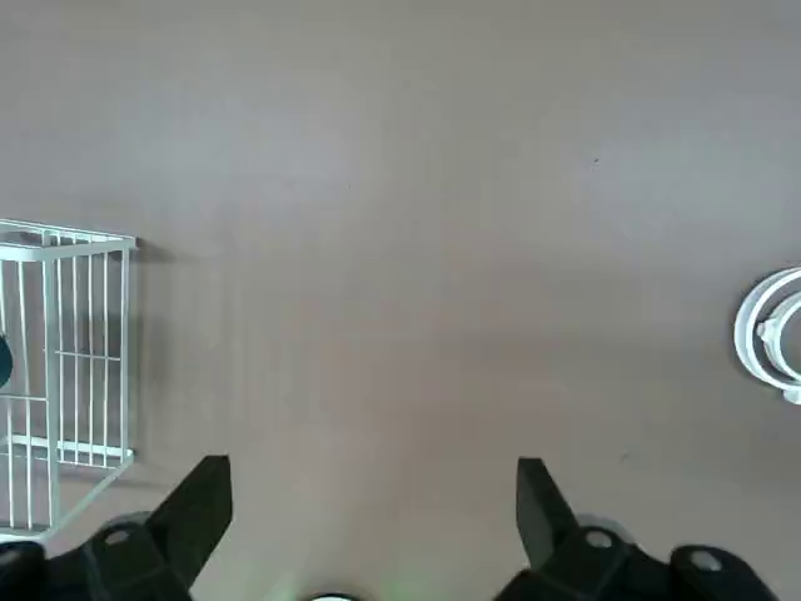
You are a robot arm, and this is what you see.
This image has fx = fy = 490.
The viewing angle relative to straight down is 10 deg.
